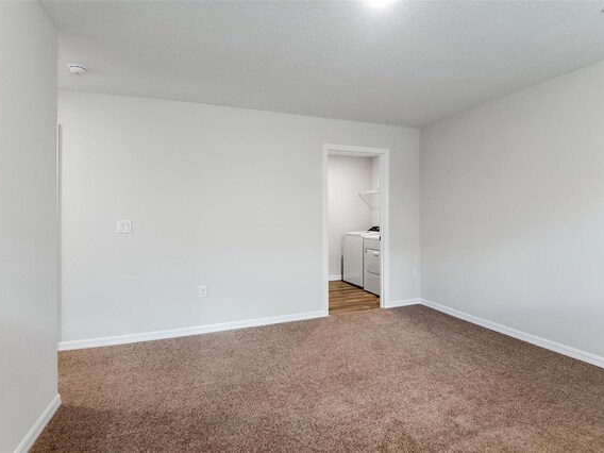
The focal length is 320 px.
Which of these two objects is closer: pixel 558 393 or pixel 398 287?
pixel 558 393

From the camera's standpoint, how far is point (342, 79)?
2831mm

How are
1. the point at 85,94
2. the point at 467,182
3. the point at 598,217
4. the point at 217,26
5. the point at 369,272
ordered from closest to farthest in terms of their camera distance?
the point at 217,26
the point at 598,217
the point at 85,94
the point at 467,182
the point at 369,272

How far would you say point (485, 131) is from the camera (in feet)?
11.4

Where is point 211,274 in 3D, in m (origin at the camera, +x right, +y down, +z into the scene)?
(-0.97, 0.52, 3.49)

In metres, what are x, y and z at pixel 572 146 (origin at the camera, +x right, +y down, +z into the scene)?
(2.28, -0.67, 2.68)

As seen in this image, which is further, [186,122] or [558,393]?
[186,122]

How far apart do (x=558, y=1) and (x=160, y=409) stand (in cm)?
337

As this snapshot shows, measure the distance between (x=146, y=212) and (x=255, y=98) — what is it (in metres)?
1.58

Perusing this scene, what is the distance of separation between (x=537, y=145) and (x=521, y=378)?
2.04 m

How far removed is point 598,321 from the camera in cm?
253

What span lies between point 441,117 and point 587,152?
166cm

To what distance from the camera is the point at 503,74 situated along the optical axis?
108 inches

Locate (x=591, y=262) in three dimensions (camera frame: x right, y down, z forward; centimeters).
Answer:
(234, 29, 257)

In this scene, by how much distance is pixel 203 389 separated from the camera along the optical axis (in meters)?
2.30

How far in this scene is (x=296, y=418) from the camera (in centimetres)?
195

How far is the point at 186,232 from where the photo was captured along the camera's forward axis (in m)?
3.40

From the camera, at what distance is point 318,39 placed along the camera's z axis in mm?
2199

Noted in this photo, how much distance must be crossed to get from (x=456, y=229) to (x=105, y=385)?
377 cm

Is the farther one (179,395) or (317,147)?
(317,147)

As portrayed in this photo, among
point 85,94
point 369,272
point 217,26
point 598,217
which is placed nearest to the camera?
point 217,26

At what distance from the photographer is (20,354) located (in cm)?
165

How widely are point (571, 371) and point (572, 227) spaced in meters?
1.15
